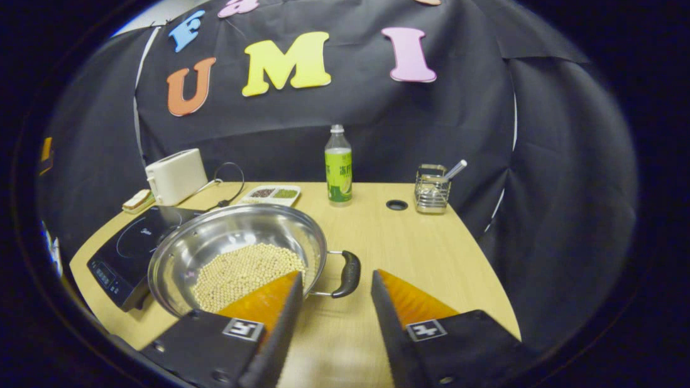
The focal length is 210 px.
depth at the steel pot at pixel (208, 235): 0.306 m
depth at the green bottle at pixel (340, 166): 0.460 m
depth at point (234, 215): 0.335 m
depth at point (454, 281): 0.253 m
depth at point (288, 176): 0.783 m
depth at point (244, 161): 0.757 m
